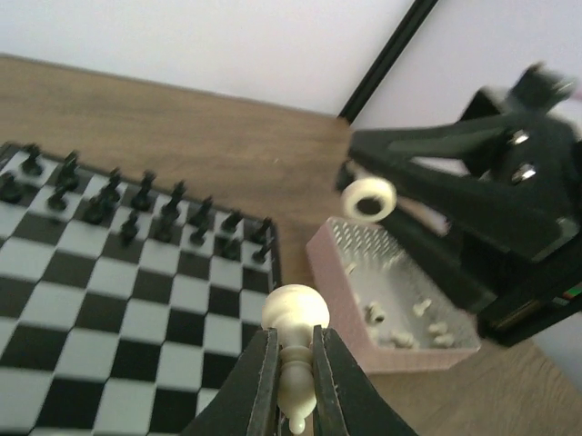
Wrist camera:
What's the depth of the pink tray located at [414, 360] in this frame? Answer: Depth: 14.6 in.
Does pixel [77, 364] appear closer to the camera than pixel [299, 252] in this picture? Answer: yes
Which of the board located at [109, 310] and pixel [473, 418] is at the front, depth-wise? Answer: That's the board located at [109, 310].
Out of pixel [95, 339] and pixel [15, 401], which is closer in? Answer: Pretty sure it's pixel [15, 401].
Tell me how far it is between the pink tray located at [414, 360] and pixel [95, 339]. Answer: I'd say 11.8 in.
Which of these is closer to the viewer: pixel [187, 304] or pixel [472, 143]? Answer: Looks like pixel [472, 143].
